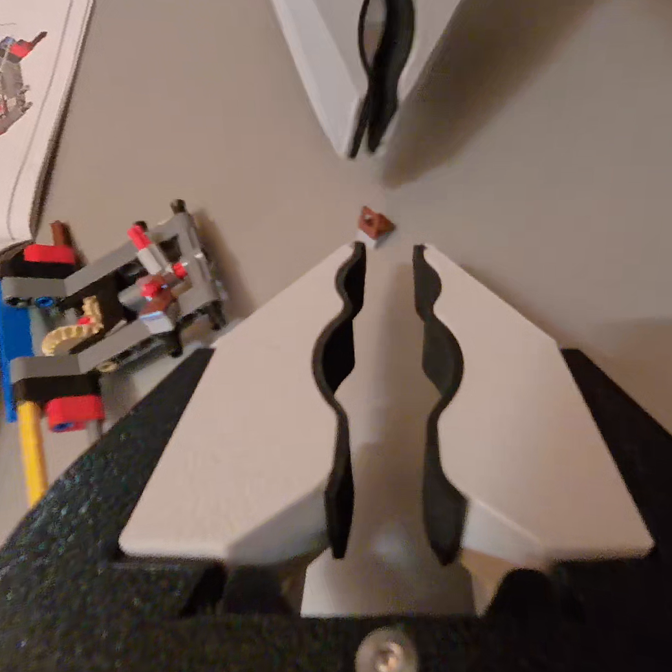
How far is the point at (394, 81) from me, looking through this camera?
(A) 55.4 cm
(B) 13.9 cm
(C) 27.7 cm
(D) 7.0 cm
B
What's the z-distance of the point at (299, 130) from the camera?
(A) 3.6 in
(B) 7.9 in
B
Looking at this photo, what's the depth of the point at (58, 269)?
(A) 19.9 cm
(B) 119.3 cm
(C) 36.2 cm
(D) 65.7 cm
A
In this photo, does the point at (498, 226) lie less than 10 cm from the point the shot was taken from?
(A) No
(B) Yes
A
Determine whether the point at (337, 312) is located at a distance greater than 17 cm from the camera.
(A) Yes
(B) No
B
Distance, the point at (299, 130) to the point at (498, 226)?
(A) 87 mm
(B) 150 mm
A
